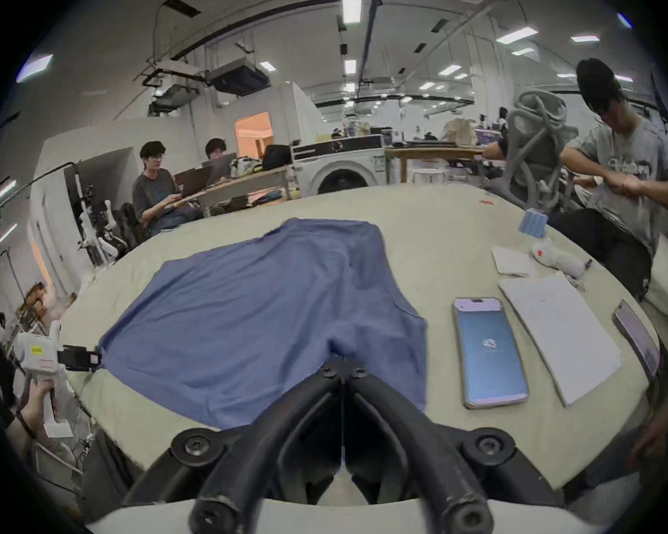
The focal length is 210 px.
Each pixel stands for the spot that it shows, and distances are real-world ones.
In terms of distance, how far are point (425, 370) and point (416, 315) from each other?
74 millimetres

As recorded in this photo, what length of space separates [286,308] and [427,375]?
0.214 metres

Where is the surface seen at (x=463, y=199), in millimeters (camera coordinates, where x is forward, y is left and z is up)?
(651, -472, 246)

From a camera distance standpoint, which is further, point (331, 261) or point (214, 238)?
point (214, 238)

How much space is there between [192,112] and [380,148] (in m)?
6.291

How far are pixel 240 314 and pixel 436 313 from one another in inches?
11.30

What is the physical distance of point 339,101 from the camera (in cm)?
611.8

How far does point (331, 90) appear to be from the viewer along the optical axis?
19.178ft

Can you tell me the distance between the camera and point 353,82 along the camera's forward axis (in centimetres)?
564.8

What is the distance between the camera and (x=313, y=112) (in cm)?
626.2

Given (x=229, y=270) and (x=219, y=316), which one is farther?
(x=229, y=270)

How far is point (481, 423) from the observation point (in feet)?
0.399

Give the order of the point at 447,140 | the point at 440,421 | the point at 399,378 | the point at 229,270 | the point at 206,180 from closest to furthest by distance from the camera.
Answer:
the point at 440,421 → the point at 399,378 → the point at 229,270 → the point at 447,140 → the point at 206,180

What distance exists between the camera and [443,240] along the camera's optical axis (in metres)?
0.408

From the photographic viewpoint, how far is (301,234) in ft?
1.593

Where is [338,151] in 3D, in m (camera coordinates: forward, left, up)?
(1.193, -0.022, 0.722)

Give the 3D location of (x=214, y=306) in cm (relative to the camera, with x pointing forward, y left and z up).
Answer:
(33.3, 21.1, -7.0)

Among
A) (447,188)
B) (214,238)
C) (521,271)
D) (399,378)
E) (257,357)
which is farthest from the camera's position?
(447,188)

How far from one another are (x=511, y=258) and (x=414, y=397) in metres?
0.321

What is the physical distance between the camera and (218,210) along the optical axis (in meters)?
1.741

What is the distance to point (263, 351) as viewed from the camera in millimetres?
238

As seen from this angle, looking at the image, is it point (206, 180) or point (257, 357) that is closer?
point (257, 357)

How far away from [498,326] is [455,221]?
0.369m
